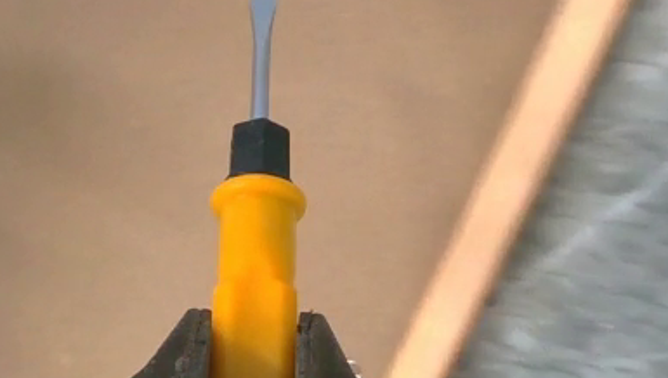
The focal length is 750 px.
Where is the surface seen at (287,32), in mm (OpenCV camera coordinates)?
(-17, -54, 263)

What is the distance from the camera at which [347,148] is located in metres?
0.254

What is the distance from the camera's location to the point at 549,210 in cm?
24.2

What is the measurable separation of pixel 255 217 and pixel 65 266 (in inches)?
6.86

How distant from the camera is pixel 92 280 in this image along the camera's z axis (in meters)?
0.284

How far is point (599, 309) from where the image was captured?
235 mm

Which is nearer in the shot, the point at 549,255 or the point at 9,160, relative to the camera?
the point at 549,255

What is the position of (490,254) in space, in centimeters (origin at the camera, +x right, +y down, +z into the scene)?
(4.7, 2.0, 22.9)

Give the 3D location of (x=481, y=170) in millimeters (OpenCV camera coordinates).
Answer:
(46, -5, 239)

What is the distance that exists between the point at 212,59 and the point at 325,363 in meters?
0.182

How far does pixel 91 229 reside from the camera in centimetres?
28.5

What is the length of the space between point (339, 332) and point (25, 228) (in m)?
0.138

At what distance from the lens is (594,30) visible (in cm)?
22.3

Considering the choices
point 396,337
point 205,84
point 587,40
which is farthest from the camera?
point 205,84

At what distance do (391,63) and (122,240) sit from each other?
0.119m

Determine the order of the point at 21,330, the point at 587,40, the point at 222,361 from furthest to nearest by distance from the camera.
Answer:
the point at 21,330
the point at 587,40
the point at 222,361

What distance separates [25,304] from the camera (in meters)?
0.295

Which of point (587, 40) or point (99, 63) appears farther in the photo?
point (99, 63)

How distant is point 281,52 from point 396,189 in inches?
2.48

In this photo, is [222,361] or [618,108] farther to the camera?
[618,108]

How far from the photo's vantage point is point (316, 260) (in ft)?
0.837

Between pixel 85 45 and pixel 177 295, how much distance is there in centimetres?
10.4

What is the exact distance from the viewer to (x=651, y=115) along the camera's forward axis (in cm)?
23.5
